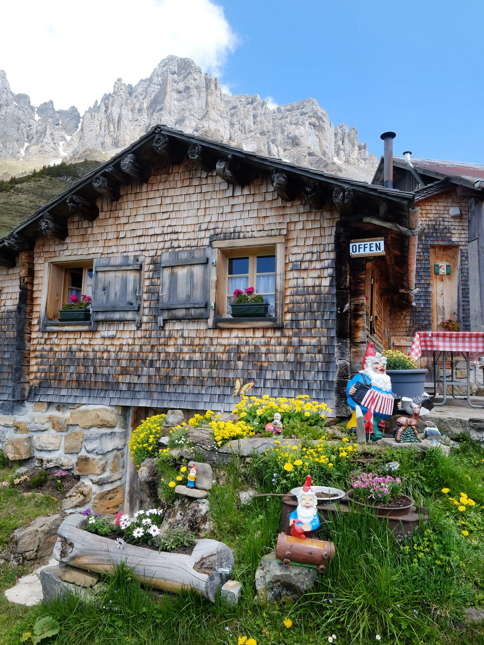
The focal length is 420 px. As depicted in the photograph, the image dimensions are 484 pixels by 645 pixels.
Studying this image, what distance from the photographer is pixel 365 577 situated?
9.64 ft

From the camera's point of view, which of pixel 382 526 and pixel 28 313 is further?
pixel 28 313

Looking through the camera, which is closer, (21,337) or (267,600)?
(267,600)

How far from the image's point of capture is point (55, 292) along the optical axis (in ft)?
27.1

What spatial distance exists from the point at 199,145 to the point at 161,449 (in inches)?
184

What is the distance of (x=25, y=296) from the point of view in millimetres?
8250

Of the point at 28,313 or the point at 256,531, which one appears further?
the point at 28,313

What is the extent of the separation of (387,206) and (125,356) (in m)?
4.87

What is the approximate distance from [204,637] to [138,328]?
198 inches

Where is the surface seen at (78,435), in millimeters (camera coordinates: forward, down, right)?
(7465, 2031, -2944)

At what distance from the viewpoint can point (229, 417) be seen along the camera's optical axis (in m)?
5.81

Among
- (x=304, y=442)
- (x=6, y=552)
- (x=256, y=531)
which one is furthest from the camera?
(x=6, y=552)

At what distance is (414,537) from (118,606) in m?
2.35

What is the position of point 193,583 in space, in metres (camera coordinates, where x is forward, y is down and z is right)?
(3.16, 1.99, -0.37)

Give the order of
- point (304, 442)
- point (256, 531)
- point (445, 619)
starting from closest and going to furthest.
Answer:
point (445, 619) < point (256, 531) < point (304, 442)

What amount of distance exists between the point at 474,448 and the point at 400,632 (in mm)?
3284

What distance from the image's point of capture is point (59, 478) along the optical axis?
7422 millimetres

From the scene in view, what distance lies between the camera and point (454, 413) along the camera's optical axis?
19.4 feet

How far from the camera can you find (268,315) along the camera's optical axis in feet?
21.3

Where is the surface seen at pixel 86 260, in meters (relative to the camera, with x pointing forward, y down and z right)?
(7.97, -1.19, -2.99)

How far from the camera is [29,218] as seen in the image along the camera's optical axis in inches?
303

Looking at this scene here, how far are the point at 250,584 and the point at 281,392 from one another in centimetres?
313

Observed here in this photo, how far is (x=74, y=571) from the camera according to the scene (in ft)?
11.9
